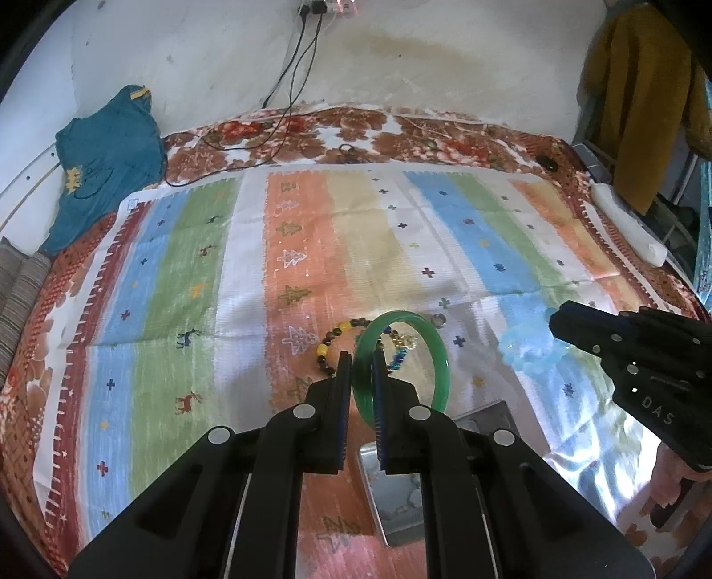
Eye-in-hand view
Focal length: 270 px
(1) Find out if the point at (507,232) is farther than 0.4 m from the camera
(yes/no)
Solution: yes
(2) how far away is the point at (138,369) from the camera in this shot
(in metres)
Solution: 0.249 m
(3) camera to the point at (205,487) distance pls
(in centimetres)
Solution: 4.2 cm
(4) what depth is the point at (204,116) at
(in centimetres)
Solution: 66.0 cm
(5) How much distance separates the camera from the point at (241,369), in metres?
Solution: 0.275 m
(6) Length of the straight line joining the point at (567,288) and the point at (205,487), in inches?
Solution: 22.1 in
